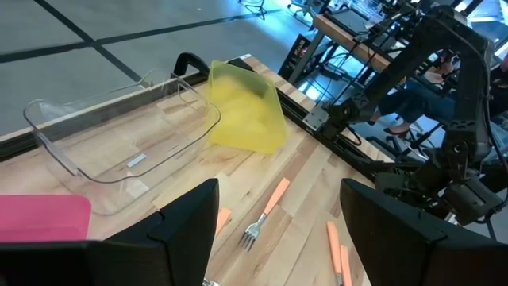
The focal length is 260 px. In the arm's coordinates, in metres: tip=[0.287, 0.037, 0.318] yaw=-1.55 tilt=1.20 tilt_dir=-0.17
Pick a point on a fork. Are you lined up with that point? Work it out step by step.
Fork: at (249, 237)
Where the gripper would land, going straight down: below the picture
Error right in the picture ≈ 0.126 m
Error up in the picture ≈ 0.151 m
Picture right, in the arm's axes = (cos(yaw), sin(yaw)) = (cos(-1.55), sin(-1.55)) = (0.021, -1.000)
Picture up, in the arm's axes = (-sin(yaw), cos(yaw)) = (1.000, 0.021)
Move = error right * picture right + error up * picture up = 0.126 * (0.021, -1.000) + 0.151 * (1.000, 0.021) = (0.154, -0.123) m
Goal = tip + move = (0.287, 0.037) + (0.154, -0.123) = (0.441, -0.086) m
Length of the move = sqrt(0.154^2 + (-0.123)^2) = 0.197 m
Lined up (within 0.02 m)? 0.197 >= 0.02, so no
